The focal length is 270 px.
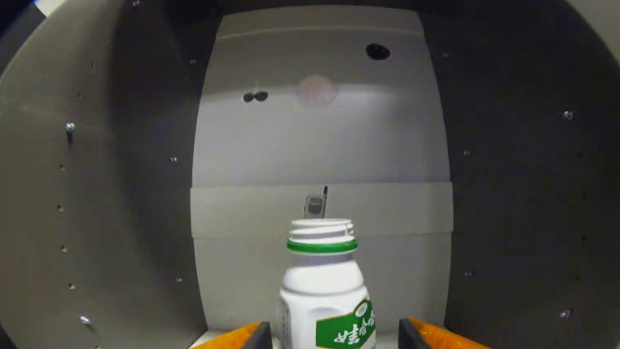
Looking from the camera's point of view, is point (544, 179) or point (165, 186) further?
point (165, 186)

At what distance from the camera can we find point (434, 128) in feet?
1.116

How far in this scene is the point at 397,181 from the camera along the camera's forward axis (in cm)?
32.8

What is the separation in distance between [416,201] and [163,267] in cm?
32.8

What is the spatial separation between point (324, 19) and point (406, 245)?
0.430 m

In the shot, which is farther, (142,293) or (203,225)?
(203,225)

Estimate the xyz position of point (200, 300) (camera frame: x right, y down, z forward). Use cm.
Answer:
(-16.1, 19.6, 30.6)

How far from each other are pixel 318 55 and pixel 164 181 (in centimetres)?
29.5

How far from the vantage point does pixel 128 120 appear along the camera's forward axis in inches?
8.05

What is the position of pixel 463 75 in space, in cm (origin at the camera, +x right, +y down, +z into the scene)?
(18.9, -15.0, 26.9)

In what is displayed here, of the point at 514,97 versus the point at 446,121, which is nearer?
the point at 514,97

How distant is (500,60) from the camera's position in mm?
185

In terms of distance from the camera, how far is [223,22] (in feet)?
1.268

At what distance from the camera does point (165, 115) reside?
271mm

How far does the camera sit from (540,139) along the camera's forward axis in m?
0.147

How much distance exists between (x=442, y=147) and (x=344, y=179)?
0.153 metres

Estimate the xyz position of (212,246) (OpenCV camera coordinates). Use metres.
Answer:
(-0.132, 0.106, 0.318)

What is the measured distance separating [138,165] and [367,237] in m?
0.284

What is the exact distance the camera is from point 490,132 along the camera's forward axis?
0.226 m

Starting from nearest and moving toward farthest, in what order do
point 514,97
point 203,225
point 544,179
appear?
point 544,179 < point 514,97 < point 203,225

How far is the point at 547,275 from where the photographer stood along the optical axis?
0.407 ft

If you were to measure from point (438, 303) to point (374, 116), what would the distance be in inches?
12.57

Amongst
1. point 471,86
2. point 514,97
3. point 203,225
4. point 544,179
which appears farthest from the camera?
point 203,225
